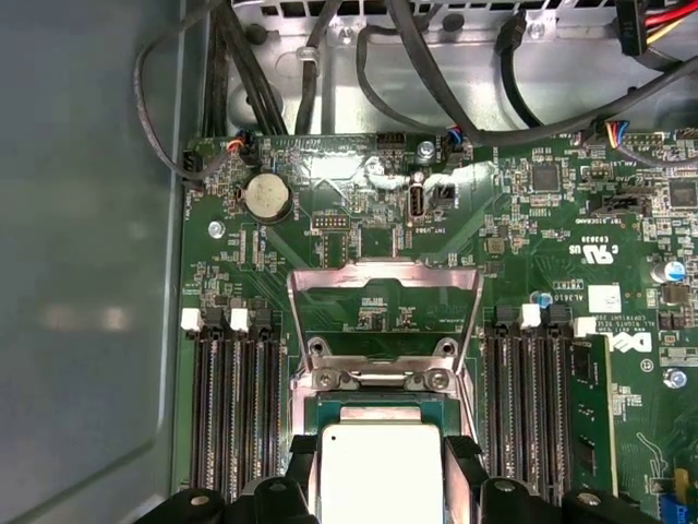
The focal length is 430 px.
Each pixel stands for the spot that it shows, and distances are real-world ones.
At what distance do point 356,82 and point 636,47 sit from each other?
118 mm

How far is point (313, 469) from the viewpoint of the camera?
0.129 meters

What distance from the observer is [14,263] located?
0.107 m

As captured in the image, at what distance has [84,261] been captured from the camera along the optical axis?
134mm

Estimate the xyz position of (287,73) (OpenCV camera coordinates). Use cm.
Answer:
(-3.2, -10.0, 22.1)

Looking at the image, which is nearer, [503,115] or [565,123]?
[565,123]

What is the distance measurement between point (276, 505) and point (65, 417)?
0.246ft

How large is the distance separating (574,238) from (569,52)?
0.096 m

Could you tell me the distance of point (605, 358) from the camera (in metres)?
0.148

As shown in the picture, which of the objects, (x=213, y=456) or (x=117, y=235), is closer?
(x=117, y=235)

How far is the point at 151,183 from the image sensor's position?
17.5cm

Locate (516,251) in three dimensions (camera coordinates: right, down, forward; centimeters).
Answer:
(7.2, -0.7, 18.6)

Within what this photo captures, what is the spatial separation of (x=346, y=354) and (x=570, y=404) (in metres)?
0.093

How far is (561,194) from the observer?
0.188m

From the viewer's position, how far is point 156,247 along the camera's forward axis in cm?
17.9

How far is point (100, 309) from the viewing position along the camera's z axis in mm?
142

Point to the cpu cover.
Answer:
(384, 270)

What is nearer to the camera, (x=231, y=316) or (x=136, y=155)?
(x=136, y=155)
